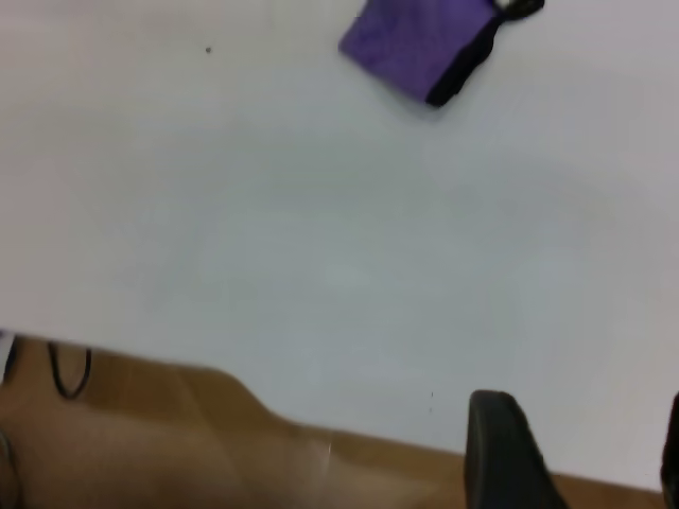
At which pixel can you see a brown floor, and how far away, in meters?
(159, 435), 0.647 meters

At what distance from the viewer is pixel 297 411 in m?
0.443

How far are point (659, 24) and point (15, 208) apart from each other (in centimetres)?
51.6

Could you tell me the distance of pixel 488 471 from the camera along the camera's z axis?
0.300 ft

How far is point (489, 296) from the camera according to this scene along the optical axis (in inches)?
18.05

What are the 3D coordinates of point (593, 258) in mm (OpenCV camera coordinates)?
(185, -1, 462)

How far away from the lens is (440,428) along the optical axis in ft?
1.429

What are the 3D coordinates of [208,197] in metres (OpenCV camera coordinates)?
(-0.095, -0.047, 0.488)

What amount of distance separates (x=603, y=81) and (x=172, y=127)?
0.333 m

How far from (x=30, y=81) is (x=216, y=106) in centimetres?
15.3

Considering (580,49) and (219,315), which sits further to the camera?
(580,49)

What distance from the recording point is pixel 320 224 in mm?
478

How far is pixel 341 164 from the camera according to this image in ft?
1.607

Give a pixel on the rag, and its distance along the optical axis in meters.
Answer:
(424, 44), 0.505 meters

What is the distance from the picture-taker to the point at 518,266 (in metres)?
0.463

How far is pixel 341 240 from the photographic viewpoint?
47.4cm

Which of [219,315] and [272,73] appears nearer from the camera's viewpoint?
[219,315]

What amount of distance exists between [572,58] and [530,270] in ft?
0.572

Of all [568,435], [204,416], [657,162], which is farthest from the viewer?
[204,416]
